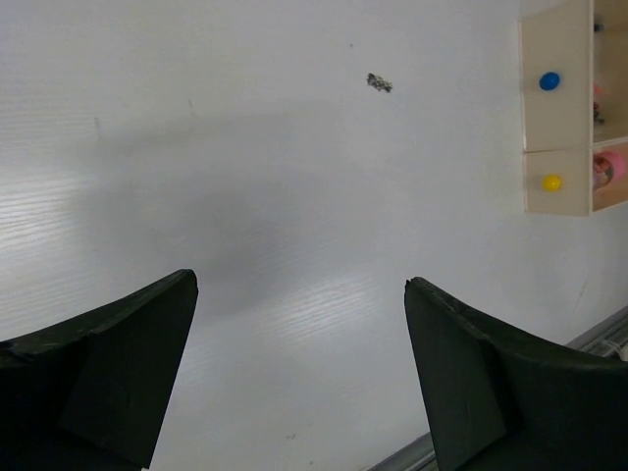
Only counting the approach direction, the blue pin at pixel (x=550, y=80) is forward of the fingertip plane by 31.4 centimetres.
Only counting the approach direction, the yellow pin at pixel (x=552, y=182) is forward of the fingertip plane by 24.6 centimetres.
Aligning the TCP with the blue pin at pixel (x=550, y=80) requires a shift to the right.
Relative to the gripper, the yellow pin at pixel (x=552, y=182) is on the right.
